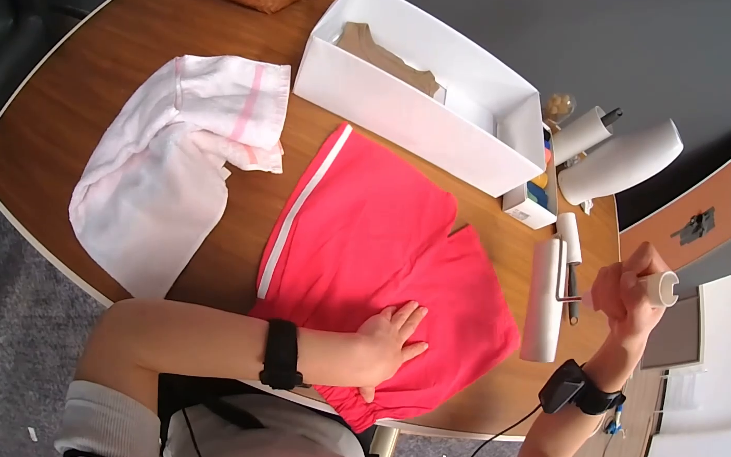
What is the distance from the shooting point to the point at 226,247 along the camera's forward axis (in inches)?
12.86

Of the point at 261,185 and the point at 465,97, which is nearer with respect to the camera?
the point at 261,185

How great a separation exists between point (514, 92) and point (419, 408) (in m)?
0.544

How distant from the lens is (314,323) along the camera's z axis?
334 mm

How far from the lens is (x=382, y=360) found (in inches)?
10.27

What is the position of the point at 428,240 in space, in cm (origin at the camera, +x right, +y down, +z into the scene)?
(8.4, 1.6, 42.3)

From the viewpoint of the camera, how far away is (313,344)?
24.2 centimetres

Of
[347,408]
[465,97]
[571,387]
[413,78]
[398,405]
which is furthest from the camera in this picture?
[465,97]

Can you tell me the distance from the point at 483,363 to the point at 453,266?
0.491 ft

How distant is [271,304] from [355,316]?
9.5 cm

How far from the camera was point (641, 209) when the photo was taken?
74.1cm

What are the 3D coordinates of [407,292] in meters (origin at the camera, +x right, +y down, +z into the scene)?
(0.052, 0.079, 0.390)

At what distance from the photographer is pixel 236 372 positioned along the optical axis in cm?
21.6

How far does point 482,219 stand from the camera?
48.0 cm

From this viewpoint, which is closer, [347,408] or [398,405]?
[347,408]

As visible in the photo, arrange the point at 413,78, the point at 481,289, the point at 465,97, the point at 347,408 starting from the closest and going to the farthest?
the point at 347,408 → the point at 481,289 → the point at 413,78 → the point at 465,97

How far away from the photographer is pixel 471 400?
0.387 meters

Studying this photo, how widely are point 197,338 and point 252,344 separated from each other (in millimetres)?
45

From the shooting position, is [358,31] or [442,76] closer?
[358,31]

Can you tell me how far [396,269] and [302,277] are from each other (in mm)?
117

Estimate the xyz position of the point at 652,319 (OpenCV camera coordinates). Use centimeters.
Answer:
(20.9, 7.1, 15.6)

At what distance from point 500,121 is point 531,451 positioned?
0.569 m

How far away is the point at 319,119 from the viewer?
416mm
